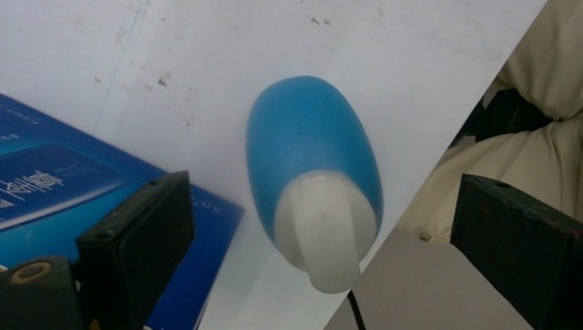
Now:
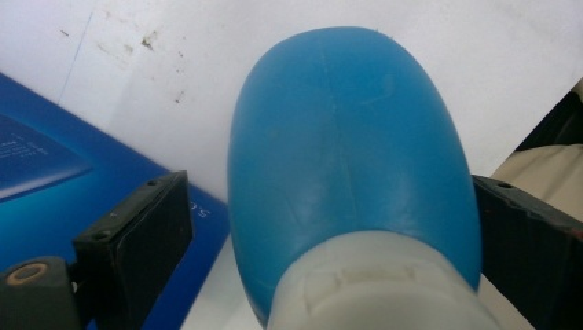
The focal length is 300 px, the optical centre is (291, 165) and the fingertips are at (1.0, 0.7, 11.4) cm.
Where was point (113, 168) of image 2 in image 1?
[146, 179]
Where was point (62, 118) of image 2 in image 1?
[100, 146]
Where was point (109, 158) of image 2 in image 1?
[141, 173]
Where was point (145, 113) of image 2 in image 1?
[163, 136]
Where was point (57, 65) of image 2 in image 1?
[91, 105]
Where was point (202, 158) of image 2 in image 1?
[212, 167]
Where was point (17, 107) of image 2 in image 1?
[67, 140]
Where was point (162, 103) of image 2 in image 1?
[177, 127]
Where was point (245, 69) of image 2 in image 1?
[242, 97]
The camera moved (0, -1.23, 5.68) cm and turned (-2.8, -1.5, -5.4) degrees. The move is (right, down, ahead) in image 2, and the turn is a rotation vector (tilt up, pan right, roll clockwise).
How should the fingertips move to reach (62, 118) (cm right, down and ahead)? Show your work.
Same point in image 1: (100, 146)
Lens distortion: small
Without the rotation = (100, 146) rotated by (2.8, 1.5, 5.4) degrees = (113, 114)
Shift in x = 113 - 62 = 51 px
Pixels from centre = 113 - 291 = -178 px
Depth = (focal length × move right - pixels from centre × move ahead) / shift = (300 × 0 - (-178) × 5.68) / 51 = (0 - (-1011.04)) / 51 = 1011.04 / 51 = 19.8 cm
Right of the camera ≈ -15.3 cm
Down from the camera ≈ -3.1 cm
From the fingertips = (right, down, depth) - fingertips = (-15.3, -3.1, 19.8) - (1.0, 0.7, 11.4) = (-16.3, -3.8, 8.4) cm
Would closing now pinch that exact spot? no
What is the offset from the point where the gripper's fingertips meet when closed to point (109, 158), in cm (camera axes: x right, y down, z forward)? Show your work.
Same point in image 1: (141, 173)
Lens distortion: small
Without the rotation = (141, 173) rotated by (2.8, 1.5, 5.4) degrees = (151, 145)
Shift in x = 151 - 109 = 42 px
Pixels from centre = 151 - 291 = -140 px
Depth = (focal length × move right - pixels from centre × move ahead) / shift = (300 × 0 - (-140) × 5.68) / 42 = (0 - (-795.2)) / 42 = 795.2 / 42 = 18.9 cm
Right of the camera = (x - centre x) × depth / focal length = (109 - 291) × 18.9 / 300 = -11.5 cm
Down from the camera = (y - centre y) × depth / focal length = (158 - 165) × 18.9 / 300 = -0.4 cm
From the fingertips = (right, down, depth) - fingertips = (-11.5, -0.4, 18.9) - (1.0, 0.7, 11.4) = (-12.5, -1.1, 7.5) cm
Would closing now pinch that exact spot? no
